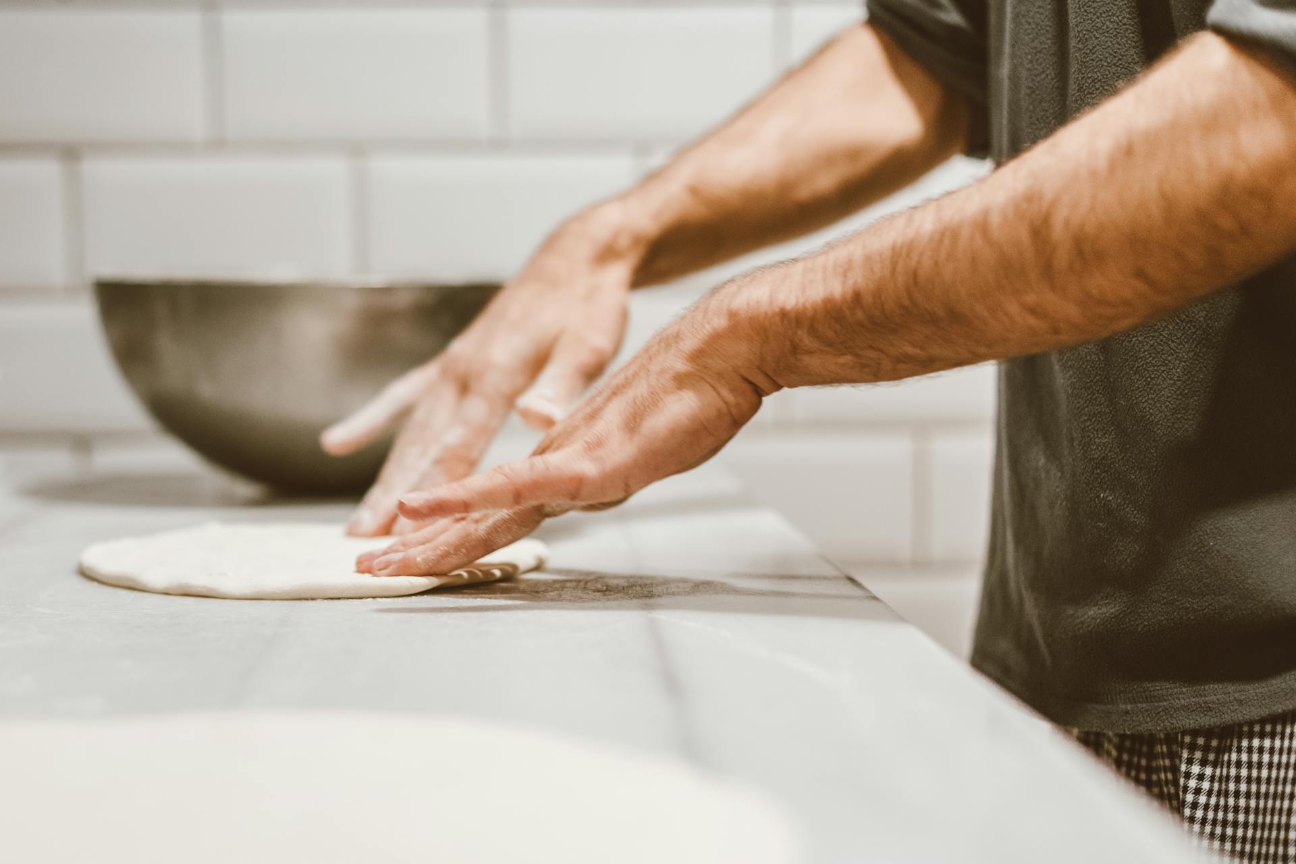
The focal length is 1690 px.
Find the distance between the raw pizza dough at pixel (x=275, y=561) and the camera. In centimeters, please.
89.4 centimeters

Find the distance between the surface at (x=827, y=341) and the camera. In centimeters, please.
81.6 centimeters

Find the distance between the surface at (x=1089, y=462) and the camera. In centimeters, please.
88.8 centimeters

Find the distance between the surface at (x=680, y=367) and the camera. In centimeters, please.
84.7 centimeters

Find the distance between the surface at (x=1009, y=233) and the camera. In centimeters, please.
75.2 centimeters

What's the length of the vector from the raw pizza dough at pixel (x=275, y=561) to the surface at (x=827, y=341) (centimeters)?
31.5 centimeters

